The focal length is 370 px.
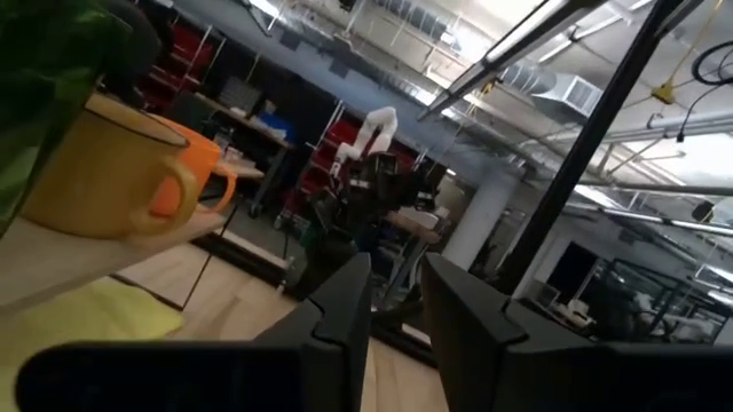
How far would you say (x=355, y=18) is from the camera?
4232mm

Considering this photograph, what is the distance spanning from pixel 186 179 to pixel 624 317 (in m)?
5.78

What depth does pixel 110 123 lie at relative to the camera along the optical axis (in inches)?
10.10

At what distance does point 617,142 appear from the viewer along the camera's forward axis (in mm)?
4016

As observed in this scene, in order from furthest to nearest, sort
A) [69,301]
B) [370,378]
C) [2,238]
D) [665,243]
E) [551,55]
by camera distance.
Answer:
[665,243], [551,55], [370,378], [69,301], [2,238]

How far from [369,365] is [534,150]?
517.1 centimetres

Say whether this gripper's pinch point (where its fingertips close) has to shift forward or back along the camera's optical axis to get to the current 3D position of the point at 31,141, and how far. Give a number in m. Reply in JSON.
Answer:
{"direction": "forward", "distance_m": 0.091}

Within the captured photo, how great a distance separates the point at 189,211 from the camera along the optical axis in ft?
1.04

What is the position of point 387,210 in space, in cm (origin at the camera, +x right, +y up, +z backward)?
(3.1, 0.0, -63.1)

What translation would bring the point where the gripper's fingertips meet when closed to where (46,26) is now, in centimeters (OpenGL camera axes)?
(-16.9, 11.0, -7.2)

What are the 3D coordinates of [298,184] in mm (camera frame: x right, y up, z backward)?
(-874, 312, -4585)

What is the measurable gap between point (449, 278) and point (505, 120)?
16.768 ft

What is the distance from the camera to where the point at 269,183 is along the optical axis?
4401mm

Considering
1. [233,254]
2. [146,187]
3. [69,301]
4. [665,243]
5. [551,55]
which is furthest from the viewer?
[665,243]

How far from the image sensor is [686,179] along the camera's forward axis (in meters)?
3.99

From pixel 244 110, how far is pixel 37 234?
4548 mm

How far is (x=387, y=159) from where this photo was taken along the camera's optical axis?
686 mm

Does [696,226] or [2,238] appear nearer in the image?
[2,238]

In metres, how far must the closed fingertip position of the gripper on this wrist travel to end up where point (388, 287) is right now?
2.84

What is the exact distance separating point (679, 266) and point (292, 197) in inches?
200.08

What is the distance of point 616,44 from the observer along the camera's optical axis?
9.777 feet

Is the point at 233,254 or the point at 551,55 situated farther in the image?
the point at 551,55

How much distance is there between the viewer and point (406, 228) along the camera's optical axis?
2506mm

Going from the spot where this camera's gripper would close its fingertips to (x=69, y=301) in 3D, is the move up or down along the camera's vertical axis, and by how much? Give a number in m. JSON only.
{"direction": "down", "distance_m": 0.081}

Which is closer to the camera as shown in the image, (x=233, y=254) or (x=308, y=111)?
(x=233, y=254)

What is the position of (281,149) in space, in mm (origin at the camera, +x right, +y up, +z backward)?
(-1042, 720, -4392)

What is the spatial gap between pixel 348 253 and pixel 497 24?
11.456 ft
